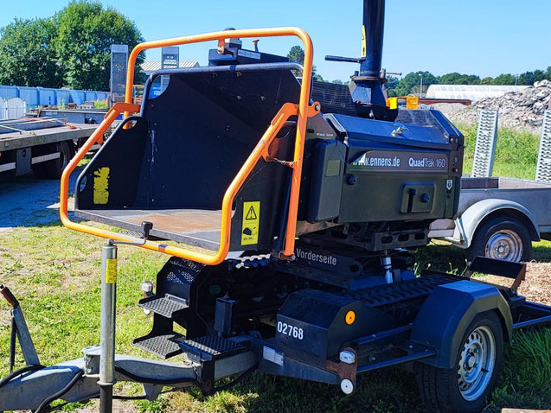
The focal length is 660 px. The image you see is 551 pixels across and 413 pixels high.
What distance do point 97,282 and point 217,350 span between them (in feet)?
10.7

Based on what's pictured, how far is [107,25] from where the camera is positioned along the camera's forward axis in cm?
6350

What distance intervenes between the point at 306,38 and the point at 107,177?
1.70 m

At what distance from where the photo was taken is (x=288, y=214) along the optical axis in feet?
10.9

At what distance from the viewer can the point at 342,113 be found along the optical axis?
167 inches

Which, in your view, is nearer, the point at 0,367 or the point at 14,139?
the point at 0,367

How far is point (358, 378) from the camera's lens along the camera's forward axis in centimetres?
462

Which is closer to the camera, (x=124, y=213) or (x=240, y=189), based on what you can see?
(x=240, y=189)

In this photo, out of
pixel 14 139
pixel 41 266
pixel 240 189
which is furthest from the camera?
pixel 14 139

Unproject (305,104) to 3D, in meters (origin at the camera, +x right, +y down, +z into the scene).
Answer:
(0.14, -0.50, 3.23)

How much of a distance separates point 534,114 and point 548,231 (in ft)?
84.2

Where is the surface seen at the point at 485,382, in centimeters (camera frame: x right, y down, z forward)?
(135, 114, 448)

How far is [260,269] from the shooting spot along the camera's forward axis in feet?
15.1

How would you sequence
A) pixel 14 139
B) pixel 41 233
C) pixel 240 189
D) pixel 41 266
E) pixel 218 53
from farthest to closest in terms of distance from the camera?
pixel 14 139
pixel 41 233
pixel 41 266
pixel 218 53
pixel 240 189

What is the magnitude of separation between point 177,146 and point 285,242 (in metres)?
1.38

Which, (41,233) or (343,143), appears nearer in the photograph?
(343,143)

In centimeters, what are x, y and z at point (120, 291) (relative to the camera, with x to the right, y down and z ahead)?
(-151, 83, 641)

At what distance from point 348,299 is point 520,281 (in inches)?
78.1

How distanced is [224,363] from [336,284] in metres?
0.97

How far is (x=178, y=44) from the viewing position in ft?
12.8

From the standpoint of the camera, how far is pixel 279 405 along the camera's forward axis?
4277 mm

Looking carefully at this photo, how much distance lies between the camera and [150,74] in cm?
426

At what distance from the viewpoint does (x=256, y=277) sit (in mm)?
4611
